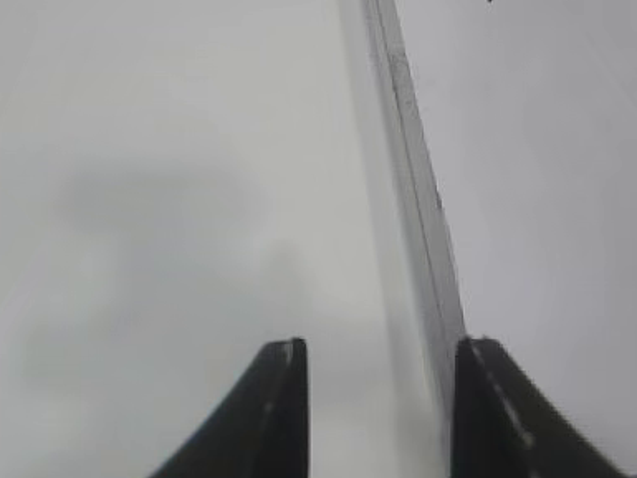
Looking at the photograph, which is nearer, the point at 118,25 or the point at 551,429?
the point at 551,429

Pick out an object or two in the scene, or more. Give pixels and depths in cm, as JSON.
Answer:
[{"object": "bare table", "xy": [118, 144], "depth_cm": 45.7}]

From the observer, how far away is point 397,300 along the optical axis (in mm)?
396

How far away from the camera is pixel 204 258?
0.414m

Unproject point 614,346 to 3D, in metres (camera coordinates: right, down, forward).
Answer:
(0.137, 0.050, 0.374)

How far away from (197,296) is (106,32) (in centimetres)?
20.2

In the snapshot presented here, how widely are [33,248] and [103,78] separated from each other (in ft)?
0.394

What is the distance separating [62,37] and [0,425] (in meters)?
0.246

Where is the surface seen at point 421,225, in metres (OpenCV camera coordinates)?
(0.053, -0.007, 0.417)

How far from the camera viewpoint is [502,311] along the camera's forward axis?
1.265 ft

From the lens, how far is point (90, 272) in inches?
16.23

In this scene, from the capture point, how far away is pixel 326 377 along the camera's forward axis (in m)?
0.376

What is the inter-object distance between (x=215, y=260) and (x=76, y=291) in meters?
0.067

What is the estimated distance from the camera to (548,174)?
42.9 cm

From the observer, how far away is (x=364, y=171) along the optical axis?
0.442m

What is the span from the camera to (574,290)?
391 mm

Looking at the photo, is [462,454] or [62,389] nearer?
[462,454]

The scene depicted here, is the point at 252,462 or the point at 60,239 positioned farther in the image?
the point at 60,239
